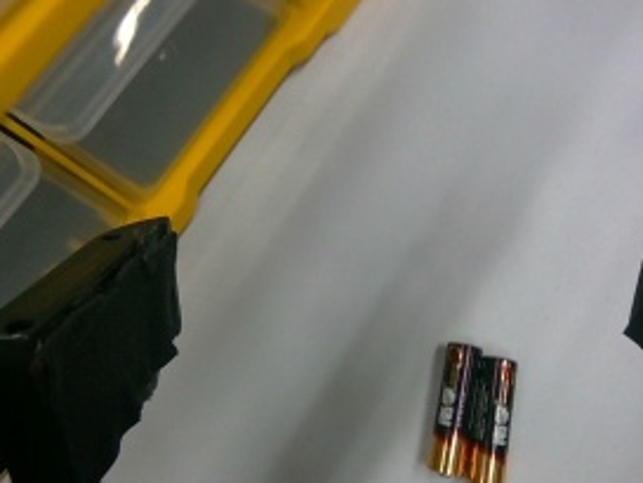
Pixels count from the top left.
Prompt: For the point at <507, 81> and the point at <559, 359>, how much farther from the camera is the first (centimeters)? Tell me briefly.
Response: Roughly 3.7 cm.

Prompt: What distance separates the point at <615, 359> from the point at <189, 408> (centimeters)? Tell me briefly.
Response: Around 17.7 cm.

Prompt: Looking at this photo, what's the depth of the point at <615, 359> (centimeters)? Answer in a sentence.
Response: That's 20.1 cm.

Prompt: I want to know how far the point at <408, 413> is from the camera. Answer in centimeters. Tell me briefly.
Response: Somewhere near 20.7 cm.

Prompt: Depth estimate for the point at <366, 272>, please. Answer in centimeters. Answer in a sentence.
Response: The camera is 22.6 cm from the point at <366, 272>.

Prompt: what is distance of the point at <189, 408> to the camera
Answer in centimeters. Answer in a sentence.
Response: The depth is 22.1 cm.

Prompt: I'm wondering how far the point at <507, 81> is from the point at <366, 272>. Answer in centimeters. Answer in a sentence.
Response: That's roughly 11.7 cm.

